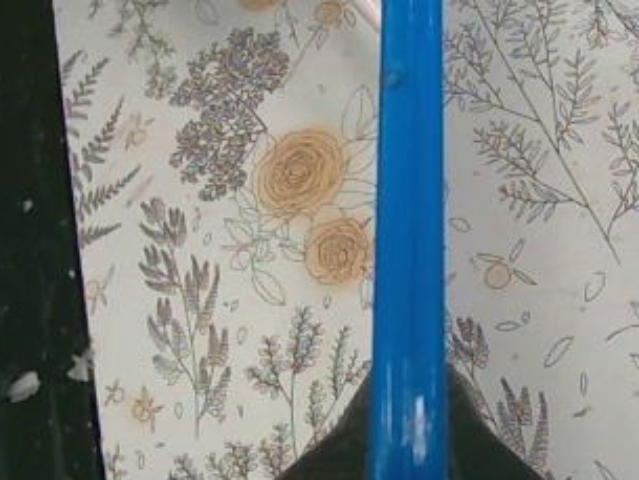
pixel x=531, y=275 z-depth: 0.272 m.
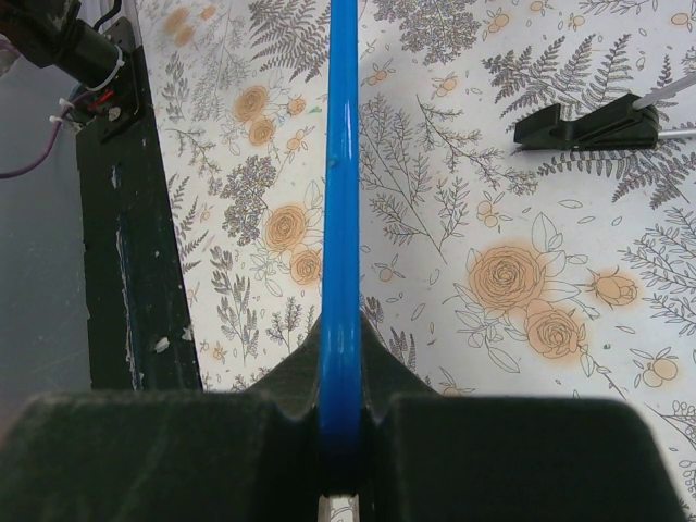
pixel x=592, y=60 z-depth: 0.270 m.
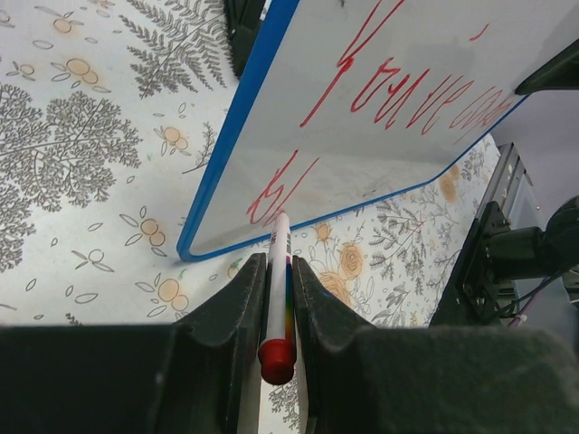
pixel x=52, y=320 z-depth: 0.159 m.
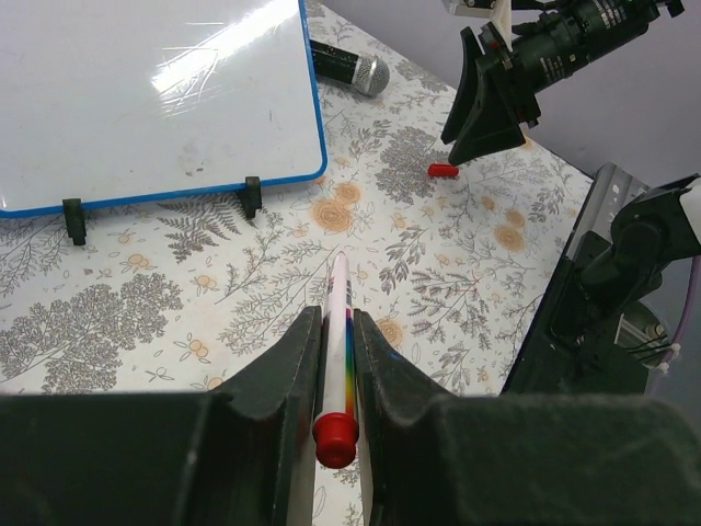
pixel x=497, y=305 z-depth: 0.450 m.
